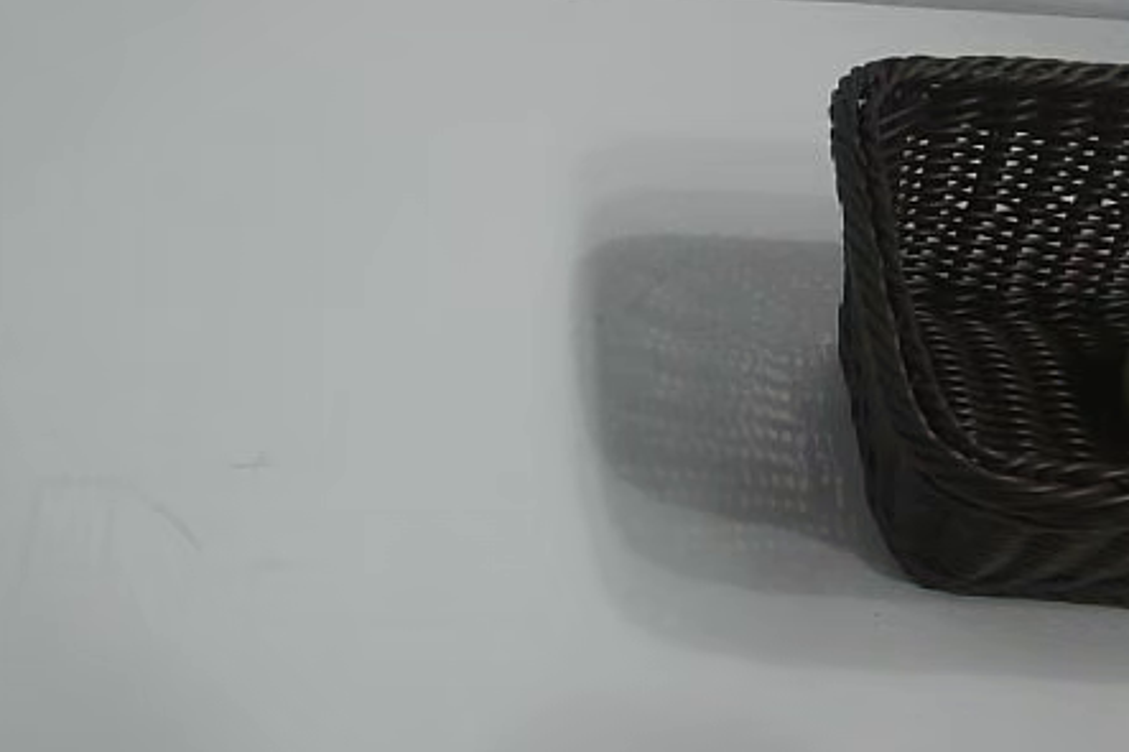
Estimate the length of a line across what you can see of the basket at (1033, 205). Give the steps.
Real size: about 19.3 cm
Opposite edges: (1086, 65), (1086, 600)
Apparent size = 600 - 65 = 535 px
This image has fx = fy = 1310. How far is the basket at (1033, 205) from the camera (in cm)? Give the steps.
Distance from the camera = focal length * real size / apparent size = 1310 * 19.3 / 535 = 47.3 cm
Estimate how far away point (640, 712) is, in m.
0.407
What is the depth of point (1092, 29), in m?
0.675
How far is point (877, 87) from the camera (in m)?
0.450
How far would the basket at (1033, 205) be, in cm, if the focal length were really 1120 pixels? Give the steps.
Distance from the camera = focal length * real size / apparent size = 1120 * 19.3 / 535 = 40.4 cm
